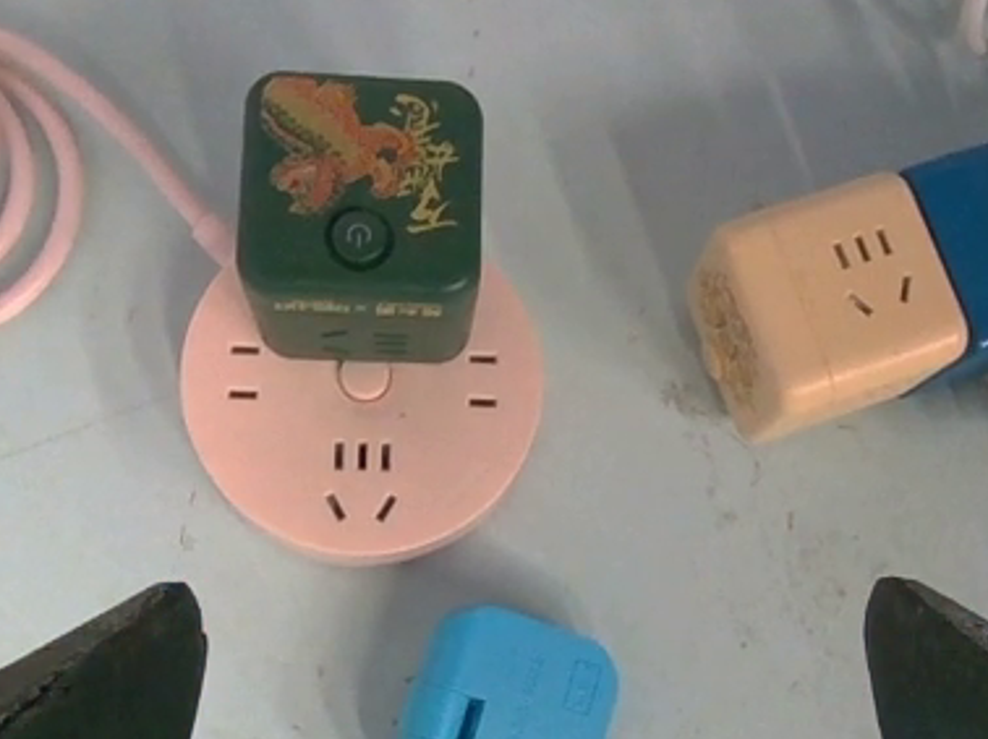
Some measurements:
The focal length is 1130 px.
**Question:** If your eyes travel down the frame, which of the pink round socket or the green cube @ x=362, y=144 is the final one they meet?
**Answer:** the pink round socket

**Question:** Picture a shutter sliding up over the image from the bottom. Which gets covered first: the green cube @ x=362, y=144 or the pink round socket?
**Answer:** the pink round socket

